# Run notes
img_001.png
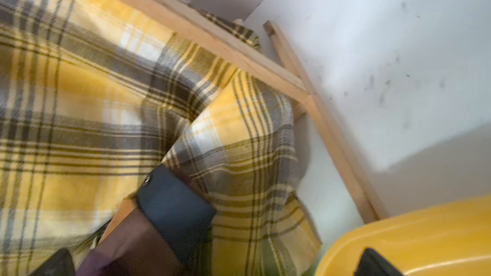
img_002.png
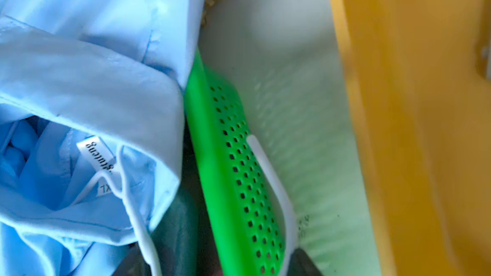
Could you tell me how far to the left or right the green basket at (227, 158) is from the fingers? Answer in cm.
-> 0.6 centimetres right
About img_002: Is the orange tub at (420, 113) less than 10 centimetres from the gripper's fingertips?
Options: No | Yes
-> No
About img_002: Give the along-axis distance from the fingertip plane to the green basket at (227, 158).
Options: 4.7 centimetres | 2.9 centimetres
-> 4.7 centimetres
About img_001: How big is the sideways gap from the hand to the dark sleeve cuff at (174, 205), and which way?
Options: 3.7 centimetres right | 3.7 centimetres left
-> 3.7 centimetres left
